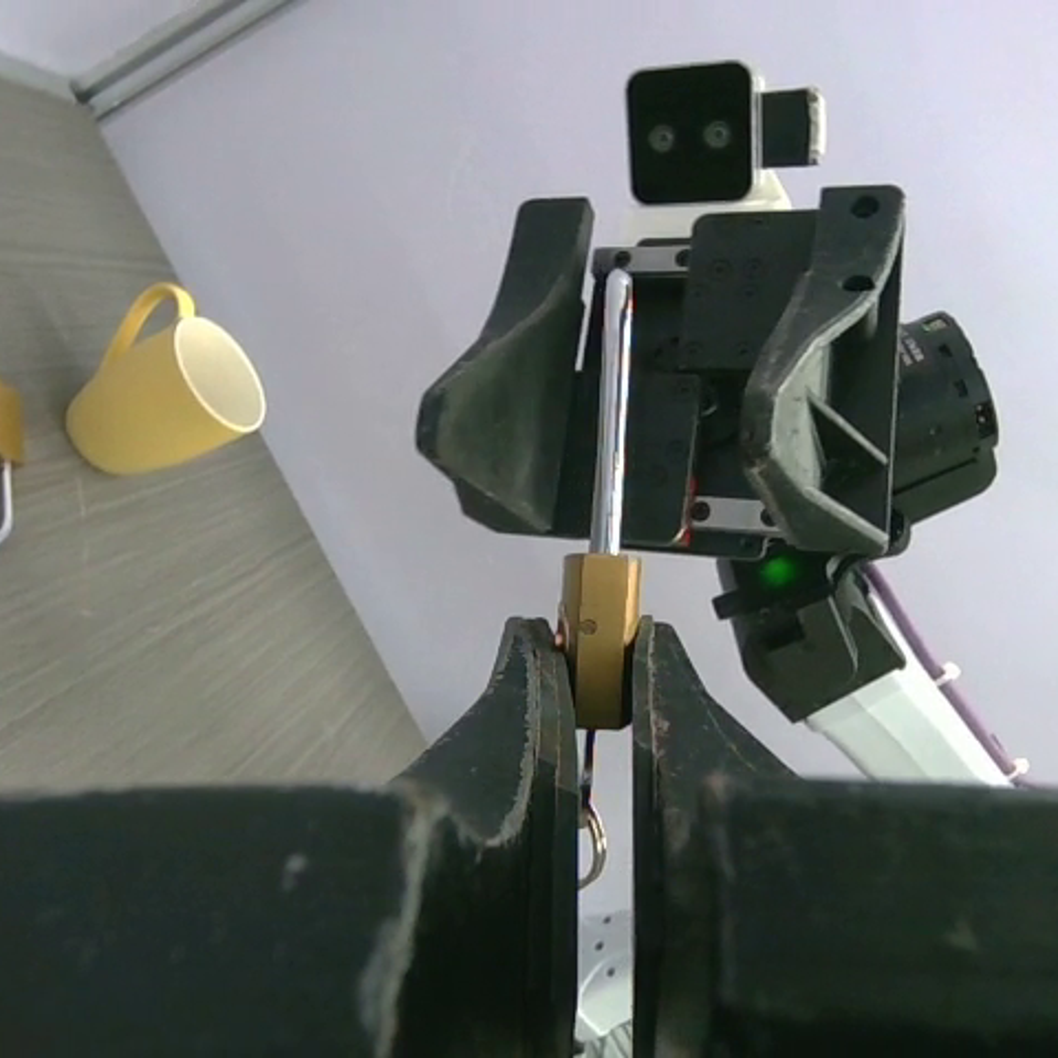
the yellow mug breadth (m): 0.122
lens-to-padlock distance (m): 0.130
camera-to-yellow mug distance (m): 0.537
